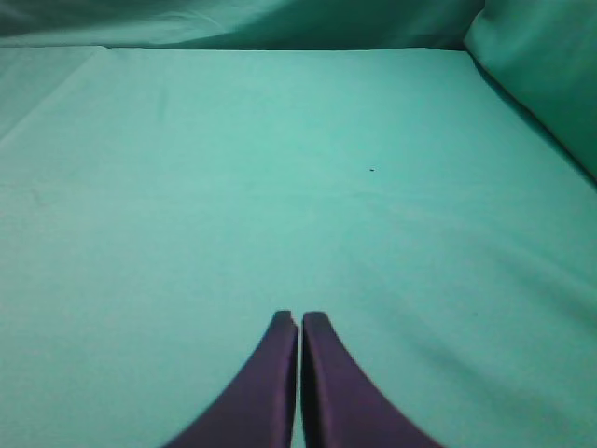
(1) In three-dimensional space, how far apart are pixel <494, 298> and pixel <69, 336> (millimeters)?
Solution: around 253 millimeters
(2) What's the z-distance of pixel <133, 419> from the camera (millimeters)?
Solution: around 228 millimeters
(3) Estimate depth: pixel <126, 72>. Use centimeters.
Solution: around 52.9 centimeters
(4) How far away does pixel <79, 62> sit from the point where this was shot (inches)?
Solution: around 21.8 inches
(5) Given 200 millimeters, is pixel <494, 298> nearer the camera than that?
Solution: no
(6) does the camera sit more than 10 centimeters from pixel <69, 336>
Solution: yes
